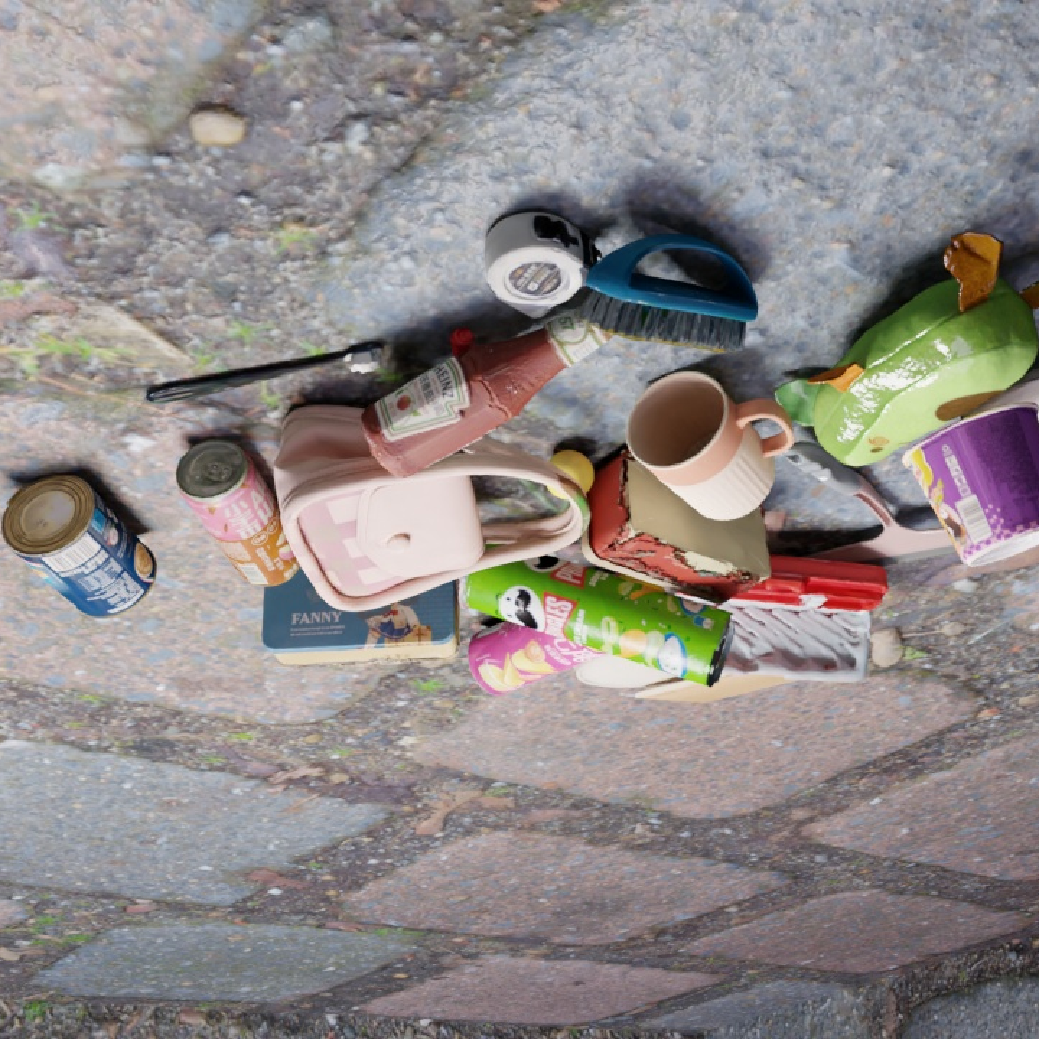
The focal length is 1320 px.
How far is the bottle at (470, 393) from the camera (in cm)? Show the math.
Edge pixels: (379, 465), (573, 310)
Physical size across the view ≈ 17.3 cm
Size in pixels = √((573 - 379)² + (465 - 310)²) = 248 px
Distance = focal length · physical size / size in pixels = 1320 · 17.3 / 248 = 92.1 cm
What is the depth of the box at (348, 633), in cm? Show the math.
Edge pixels: (262, 619), (457, 619)
Physical size across the view ≈ 17.6 cm
Size in pixels = 457 - 262 = 195 px
Distance = focal length · physical size / size in pixels = 1320 · 17.6 / 195 = 119.1 cm
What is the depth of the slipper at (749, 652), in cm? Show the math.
Edge pixels: (575, 670), (863, 657)
Physical size across the view ≈ 29.4 cm
Size in pixels = √((863 - 575)² + (670 - 657)²) = 288 px
Distance = focal length · physical size / size in pixels = 1320 · 29.4 / 288 = 134.8 cm
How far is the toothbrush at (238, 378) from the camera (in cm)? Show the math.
Edge pixels: (149, 402), (388, 354)
Physical size across the view ≈ 17.4 cm
Size in pixels = √((388 - 149)² + (402 - 354)²) = 244 px
Distance = focal length · physical size / size in pixels = 1320 · 17.4 / 244 = 94.1 cm
